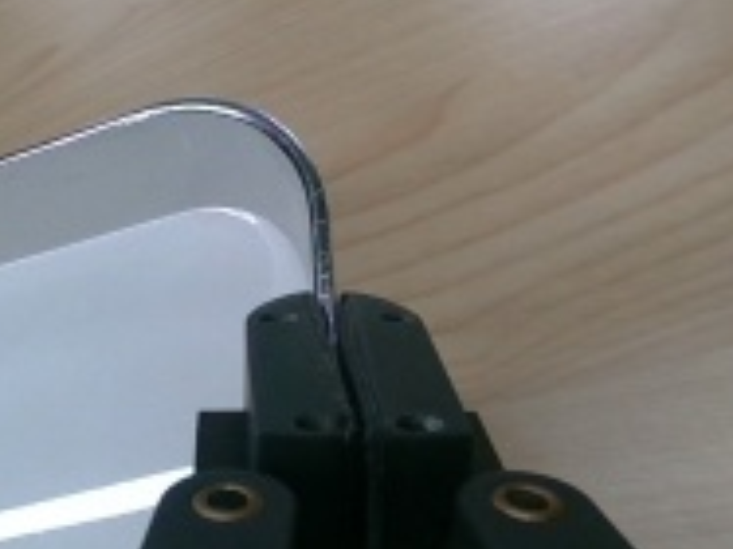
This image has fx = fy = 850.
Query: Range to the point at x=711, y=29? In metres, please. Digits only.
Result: 0.193
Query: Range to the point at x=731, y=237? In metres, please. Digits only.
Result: 0.166
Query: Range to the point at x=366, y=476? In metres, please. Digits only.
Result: 0.078
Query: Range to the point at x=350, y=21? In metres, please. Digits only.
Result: 0.240
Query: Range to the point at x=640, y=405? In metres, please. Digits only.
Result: 0.155
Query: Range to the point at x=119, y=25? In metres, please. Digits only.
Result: 0.289
